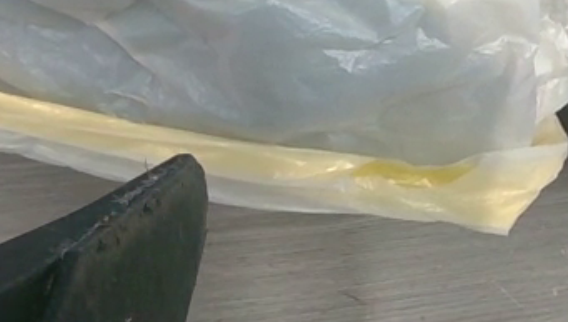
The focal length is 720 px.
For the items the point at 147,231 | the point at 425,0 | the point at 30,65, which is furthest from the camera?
the point at 30,65

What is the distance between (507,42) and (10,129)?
129mm

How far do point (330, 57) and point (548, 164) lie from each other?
0.272ft

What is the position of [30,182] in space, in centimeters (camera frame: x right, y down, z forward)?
(-12.3, 0.9, 38.6)

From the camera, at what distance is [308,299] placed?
1.232 ft

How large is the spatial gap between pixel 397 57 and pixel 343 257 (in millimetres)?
223

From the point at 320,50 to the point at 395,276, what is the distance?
0.232 meters

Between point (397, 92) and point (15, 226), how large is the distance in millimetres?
261

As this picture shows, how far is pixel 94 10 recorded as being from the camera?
17.1 cm

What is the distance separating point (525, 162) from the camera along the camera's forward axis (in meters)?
0.201

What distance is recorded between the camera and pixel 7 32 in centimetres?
18.8

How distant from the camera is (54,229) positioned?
0.111 meters

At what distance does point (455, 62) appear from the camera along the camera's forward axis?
6.80 inches

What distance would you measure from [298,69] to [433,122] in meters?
0.040

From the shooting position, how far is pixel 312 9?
163 millimetres

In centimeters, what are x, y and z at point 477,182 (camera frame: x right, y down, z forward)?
(5.5, 0.6, 20.0)

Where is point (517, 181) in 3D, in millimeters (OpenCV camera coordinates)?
(68, 6, 203)

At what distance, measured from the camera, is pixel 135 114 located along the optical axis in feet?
0.634

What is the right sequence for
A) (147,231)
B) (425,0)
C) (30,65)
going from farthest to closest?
(30,65), (425,0), (147,231)

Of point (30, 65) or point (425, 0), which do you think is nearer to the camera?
point (425, 0)

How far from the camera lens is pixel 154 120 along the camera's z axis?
0.193 meters
